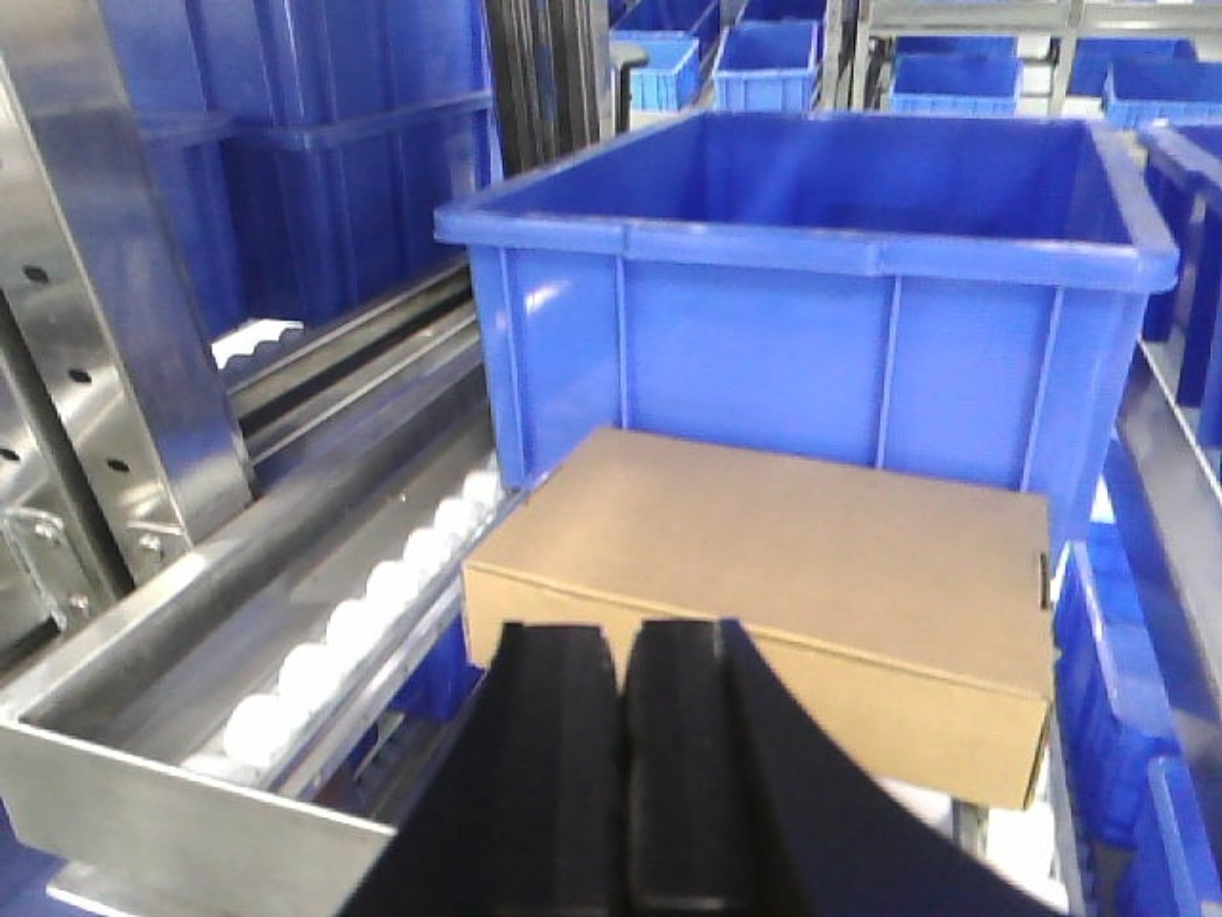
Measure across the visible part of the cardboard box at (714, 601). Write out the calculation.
Real span ≈ 23.5 cm
Endpoints: (468, 560), (1050, 657)
Span in the image = √((1050 − 468)² + (657 − 560)²) = 590 px
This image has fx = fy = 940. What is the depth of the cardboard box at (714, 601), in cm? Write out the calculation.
Depth = focal length × real span / span in the image = 940 × 23.5 / 590 = 37.4 cm
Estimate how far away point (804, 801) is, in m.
0.077
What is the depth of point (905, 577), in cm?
38.5
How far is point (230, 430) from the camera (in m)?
0.491
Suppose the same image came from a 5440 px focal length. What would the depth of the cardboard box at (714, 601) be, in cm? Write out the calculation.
Depth = focal length × real span / span in the image = 5440 × 23.5 / 590 = 216.7 cm
